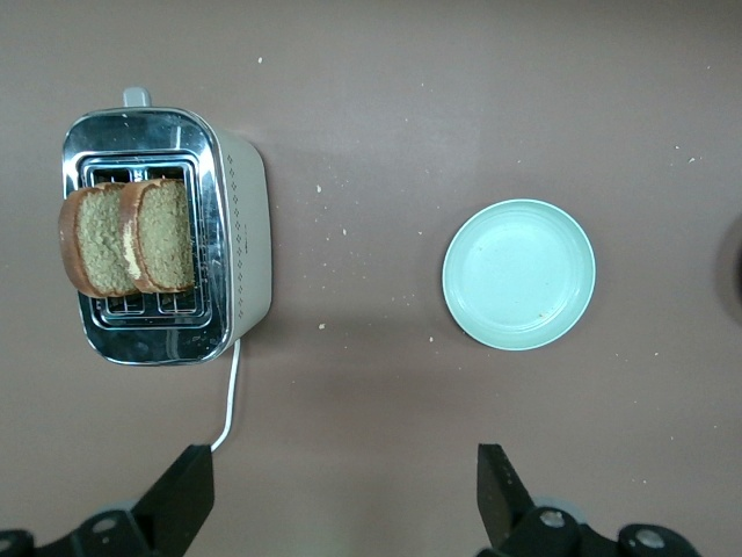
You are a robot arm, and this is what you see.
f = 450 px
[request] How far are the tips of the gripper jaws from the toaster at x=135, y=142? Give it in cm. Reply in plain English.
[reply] The gap from the gripper tips to the toaster at x=135, y=142 is around 37.7 cm.
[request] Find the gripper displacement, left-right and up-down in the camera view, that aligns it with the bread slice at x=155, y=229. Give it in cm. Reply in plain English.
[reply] The horizontal and vertical correction to target the bread slice at x=155, y=229 is 18.6 cm to the left and 9.0 cm up.
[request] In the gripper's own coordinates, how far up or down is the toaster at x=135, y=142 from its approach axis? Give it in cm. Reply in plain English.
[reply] The TCP, moving up or down in gripper coordinates to center on the toaster at x=135, y=142, needs to go 17.0 cm up.
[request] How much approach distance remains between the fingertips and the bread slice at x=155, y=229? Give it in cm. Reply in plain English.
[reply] Only counting the approach direction, the bread slice at x=155, y=229 is forward of the fingertip plane by 24.4 cm.
